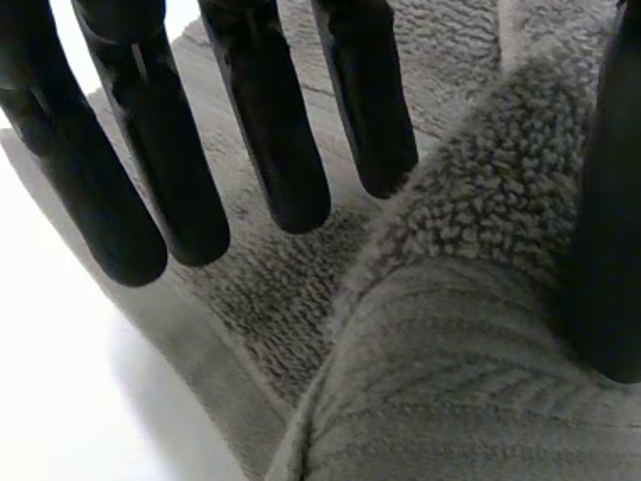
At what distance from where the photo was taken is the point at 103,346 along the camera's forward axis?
0.281m

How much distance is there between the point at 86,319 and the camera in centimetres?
29.2

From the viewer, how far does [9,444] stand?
10.24 inches

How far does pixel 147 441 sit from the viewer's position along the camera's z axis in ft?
0.817

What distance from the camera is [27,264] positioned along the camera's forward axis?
322 mm

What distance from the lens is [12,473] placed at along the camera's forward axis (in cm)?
25.2
